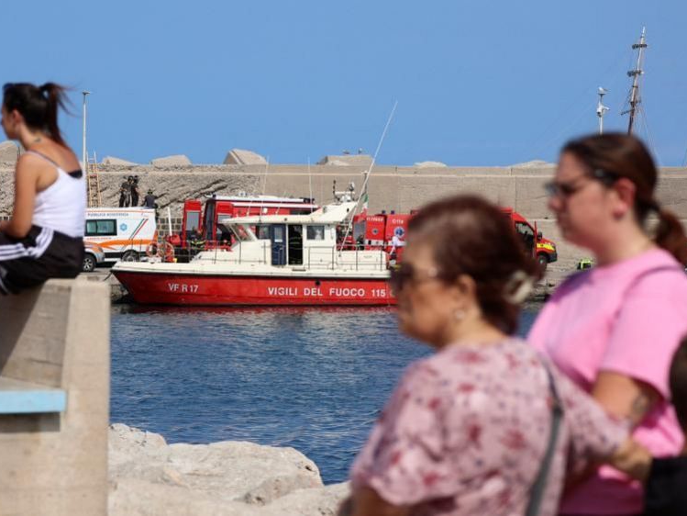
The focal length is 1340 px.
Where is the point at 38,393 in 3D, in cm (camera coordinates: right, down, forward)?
(-112, 49, 485)

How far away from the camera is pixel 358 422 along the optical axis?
17516 mm

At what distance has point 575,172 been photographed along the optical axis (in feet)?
9.32

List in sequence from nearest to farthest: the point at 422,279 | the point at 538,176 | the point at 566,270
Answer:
the point at 422,279 < the point at 566,270 < the point at 538,176

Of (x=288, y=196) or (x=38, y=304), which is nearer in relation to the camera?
(x=38, y=304)

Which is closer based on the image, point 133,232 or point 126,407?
point 126,407

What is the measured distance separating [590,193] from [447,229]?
446 millimetres

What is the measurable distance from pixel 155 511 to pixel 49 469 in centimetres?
169

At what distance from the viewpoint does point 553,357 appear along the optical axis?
111 inches

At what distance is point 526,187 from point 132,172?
14.7 metres

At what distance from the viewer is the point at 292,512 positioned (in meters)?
8.09

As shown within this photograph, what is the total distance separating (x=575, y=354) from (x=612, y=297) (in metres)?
0.14

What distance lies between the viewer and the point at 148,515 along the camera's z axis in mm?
6546

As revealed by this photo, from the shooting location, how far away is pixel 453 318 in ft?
8.33

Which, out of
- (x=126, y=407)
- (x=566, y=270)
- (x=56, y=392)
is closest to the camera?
(x=56, y=392)

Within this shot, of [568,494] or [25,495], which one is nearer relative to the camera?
[568,494]

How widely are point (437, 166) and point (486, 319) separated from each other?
48459mm

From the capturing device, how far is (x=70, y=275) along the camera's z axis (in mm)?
5174

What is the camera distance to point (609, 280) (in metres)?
2.83

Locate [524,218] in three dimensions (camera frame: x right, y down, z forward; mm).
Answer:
(5778, -1247, 43000)

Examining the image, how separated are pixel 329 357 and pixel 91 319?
20574mm

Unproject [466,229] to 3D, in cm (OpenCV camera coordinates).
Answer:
(23, -5, 253)

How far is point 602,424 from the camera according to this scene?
254cm
